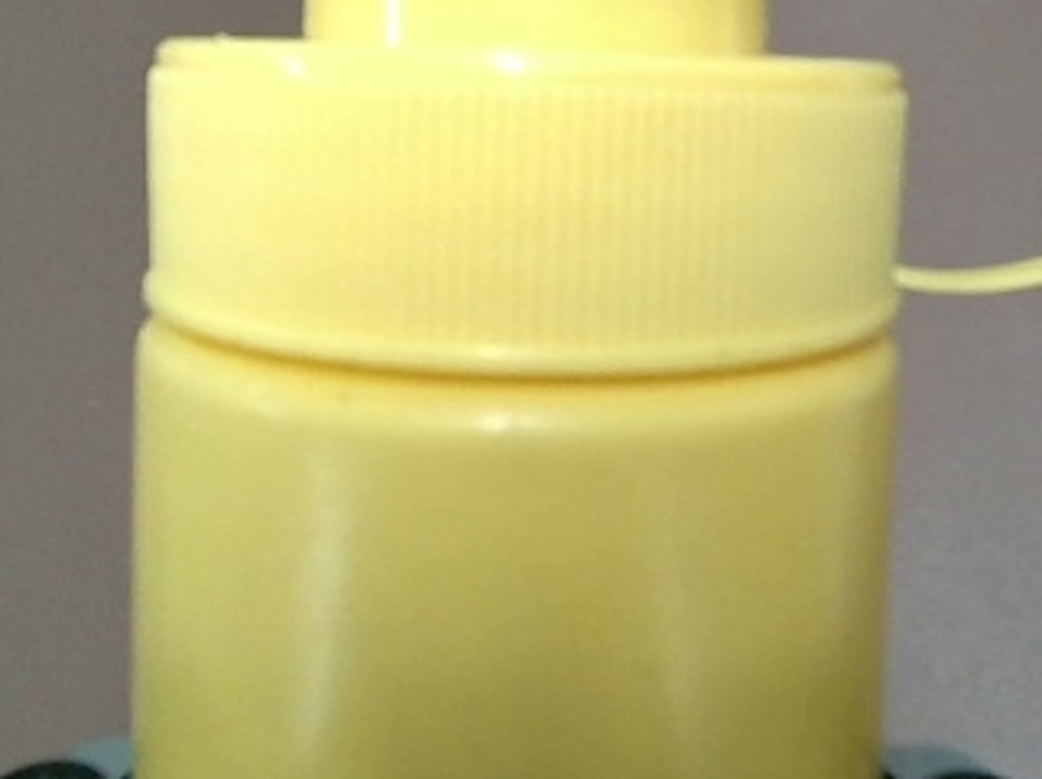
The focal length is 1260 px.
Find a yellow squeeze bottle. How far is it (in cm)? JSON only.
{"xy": [514, 358], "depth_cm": 7.7}
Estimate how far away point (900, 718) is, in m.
0.411
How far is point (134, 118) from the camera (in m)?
0.569
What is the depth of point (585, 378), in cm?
7.9
